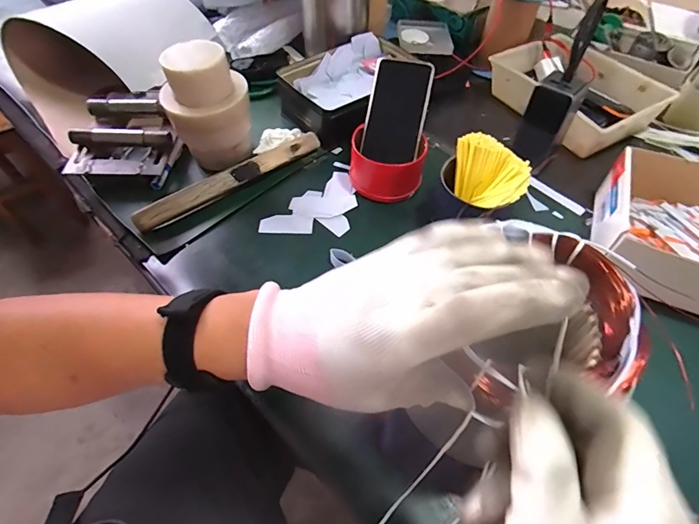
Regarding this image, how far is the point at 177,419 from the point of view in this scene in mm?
536

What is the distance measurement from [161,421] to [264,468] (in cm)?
15.8

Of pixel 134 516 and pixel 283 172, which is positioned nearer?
pixel 134 516

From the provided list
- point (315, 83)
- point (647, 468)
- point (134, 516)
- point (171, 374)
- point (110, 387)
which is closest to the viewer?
point (647, 468)

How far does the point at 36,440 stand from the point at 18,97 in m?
0.87

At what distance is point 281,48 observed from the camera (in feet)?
2.49

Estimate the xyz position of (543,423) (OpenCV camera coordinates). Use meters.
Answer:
(0.083, 0.069, 0.171)

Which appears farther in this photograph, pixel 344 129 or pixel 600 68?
pixel 600 68

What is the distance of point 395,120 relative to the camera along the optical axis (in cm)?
54.7

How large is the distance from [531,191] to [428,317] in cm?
45.6

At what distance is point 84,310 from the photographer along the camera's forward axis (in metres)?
0.28

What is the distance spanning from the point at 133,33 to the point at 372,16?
0.46 meters

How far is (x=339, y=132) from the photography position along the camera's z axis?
0.60m

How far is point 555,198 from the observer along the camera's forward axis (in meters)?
0.56

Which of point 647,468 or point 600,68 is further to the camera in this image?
point 600,68

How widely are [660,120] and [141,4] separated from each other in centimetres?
94.0

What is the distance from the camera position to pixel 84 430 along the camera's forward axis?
109.0 cm

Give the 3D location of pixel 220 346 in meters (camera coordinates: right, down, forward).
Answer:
(-0.080, 0.052, 0.247)

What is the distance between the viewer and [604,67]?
26.33 inches

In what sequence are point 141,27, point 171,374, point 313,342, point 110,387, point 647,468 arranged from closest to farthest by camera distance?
point 647,468 < point 313,342 < point 171,374 < point 110,387 < point 141,27

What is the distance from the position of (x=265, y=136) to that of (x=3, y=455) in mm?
1121

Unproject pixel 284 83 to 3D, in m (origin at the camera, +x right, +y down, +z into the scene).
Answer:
(-0.105, -0.288, 0.643)

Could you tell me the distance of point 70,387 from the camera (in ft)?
0.90
